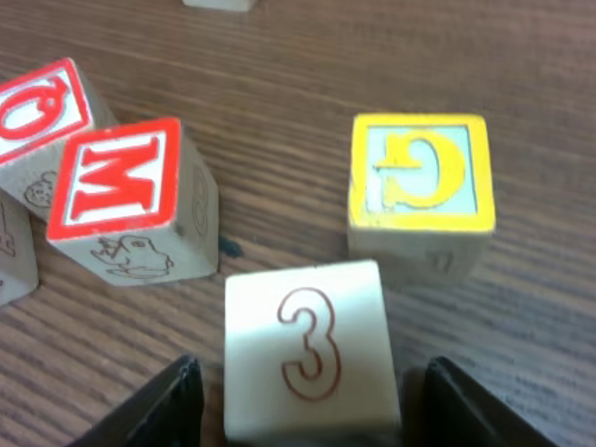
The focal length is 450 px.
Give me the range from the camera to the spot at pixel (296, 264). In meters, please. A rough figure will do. Its depth is about 0.12 meters.
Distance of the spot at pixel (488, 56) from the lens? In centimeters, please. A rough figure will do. 15 centimeters or so.
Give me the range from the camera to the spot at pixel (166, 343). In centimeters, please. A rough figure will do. Approximately 12 centimeters.
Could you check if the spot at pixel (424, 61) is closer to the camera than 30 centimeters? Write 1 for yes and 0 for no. 1
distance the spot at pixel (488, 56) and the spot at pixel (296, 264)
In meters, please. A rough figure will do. It's about 0.10 meters.
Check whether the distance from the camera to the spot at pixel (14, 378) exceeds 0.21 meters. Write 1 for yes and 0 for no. 0
